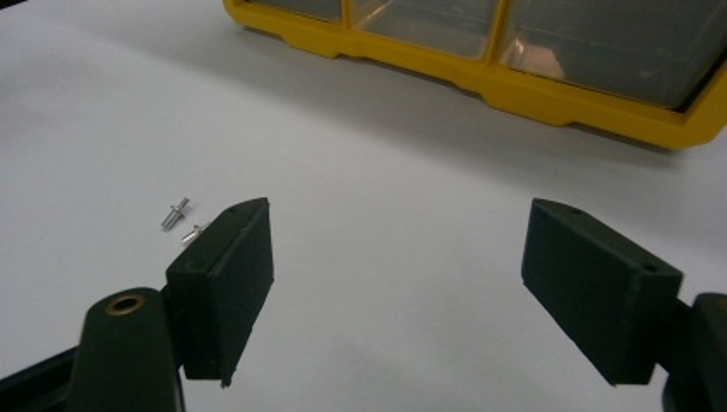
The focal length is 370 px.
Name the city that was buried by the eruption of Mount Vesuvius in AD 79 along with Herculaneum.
Pompeii
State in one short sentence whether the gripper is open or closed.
The gripper is open.
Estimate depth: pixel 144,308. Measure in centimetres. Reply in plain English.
The z-distance from the camera to pixel 144,308 is 6.4cm.
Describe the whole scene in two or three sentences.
Two dark gripper fingers reach in from the lower left and lower right over a plain white surface. A couple of small silvery metal pieces lie near the left finger. At the top right is part of a yellow-framed object with clear or greyish panels.
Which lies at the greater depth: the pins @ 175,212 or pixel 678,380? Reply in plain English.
Given the pins @ 175,212 and pixel 678,380, the farther one from the lens is the pins @ 175,212.
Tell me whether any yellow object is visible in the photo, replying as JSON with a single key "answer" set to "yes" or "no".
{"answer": "yes"}
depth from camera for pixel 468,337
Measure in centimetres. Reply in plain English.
Relative to the camera, pixel 468,337 sits at a depth of 16.5cm.
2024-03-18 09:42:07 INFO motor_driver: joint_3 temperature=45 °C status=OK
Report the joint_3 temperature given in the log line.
45 °C
